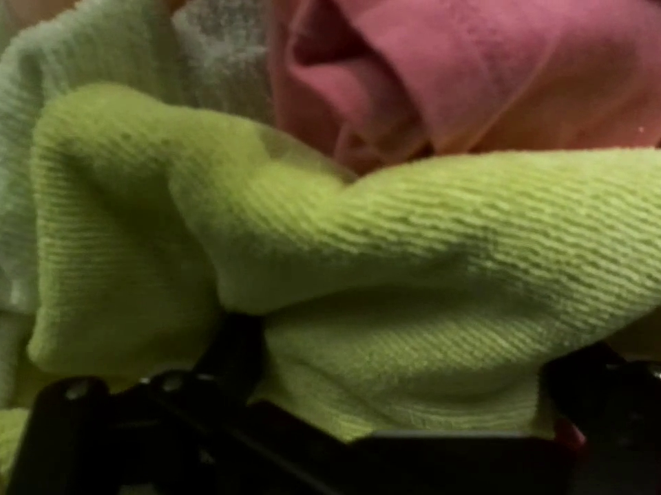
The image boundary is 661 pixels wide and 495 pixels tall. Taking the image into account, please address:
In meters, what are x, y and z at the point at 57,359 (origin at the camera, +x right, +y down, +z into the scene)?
(-0.070, 0.029, 0.125)

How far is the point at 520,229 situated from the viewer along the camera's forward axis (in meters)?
0.088

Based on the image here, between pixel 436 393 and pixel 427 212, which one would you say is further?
pixel 436 393

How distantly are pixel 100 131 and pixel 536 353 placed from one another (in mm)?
97

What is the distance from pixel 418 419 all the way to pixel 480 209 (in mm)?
51

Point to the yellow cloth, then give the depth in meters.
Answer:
(436,220), 0.088 meters

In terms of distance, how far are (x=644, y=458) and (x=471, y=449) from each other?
0.026m

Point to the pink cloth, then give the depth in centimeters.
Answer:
(505,75), 9.9 centimeters

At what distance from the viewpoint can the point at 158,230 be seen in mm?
120

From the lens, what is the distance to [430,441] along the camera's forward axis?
9.5cm

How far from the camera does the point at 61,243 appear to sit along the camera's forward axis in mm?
111

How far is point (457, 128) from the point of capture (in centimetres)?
10.1

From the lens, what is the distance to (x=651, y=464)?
8.4 cm

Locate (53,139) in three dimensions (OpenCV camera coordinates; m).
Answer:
(-0.060, -0.023, 0.105)

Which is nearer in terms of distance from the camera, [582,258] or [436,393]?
[582,258]

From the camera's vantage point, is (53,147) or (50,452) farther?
(53,147)

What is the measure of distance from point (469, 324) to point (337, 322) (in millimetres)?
29

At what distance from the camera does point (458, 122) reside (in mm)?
101

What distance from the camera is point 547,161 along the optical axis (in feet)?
0.309
